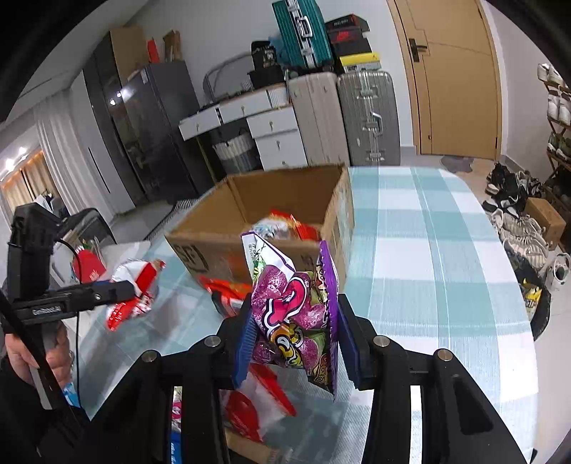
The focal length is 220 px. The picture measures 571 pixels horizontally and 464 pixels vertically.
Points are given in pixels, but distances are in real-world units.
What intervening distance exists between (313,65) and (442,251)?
4.666 ft

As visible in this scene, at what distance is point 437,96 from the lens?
3.985 ft

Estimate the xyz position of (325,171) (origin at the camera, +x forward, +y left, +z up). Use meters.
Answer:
(0.274, -0.038, 0.099)

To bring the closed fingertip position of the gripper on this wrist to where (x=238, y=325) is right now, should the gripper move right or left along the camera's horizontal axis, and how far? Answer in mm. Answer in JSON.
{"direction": "left", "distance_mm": 25}

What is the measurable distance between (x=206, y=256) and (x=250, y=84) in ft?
5.93

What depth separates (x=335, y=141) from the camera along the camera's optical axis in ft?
4.37

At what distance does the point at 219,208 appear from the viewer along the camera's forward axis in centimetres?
31.5

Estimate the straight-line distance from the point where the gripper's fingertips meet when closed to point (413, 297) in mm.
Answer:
154

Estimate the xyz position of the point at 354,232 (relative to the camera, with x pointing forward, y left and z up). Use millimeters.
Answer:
(316, -86, 21)

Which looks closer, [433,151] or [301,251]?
[301,251]

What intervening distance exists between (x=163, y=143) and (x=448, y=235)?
2.19 metres

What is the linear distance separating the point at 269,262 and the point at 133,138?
2599 mm

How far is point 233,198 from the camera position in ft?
1.13

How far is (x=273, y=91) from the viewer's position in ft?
3.93

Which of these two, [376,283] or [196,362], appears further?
[376,283]

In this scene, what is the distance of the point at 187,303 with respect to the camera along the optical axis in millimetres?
281

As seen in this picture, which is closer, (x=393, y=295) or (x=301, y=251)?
(x=301, y=251)

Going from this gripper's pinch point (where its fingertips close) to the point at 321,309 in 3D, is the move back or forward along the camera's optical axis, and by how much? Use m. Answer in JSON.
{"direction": "back", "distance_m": 0.030}

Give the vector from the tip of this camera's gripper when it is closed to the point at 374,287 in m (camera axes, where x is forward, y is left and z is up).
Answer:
(0.107, -0.089, -0.009)

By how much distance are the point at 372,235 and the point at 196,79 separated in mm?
2283

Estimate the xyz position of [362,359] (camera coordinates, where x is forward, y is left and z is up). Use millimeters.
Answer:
(69, -24, -40)

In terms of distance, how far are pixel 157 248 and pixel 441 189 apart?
62.5cm

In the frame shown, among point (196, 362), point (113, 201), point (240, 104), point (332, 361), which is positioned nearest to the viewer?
point (196, 362)

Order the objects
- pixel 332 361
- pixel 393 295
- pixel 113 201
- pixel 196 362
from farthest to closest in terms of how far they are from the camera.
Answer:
1. pixel 113 201
2. pixel 393 295
3. pixel 332 361
4. pixel 196 362

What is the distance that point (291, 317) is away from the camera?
98 mm

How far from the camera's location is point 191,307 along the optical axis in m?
0.28

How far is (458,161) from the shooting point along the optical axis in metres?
1.41
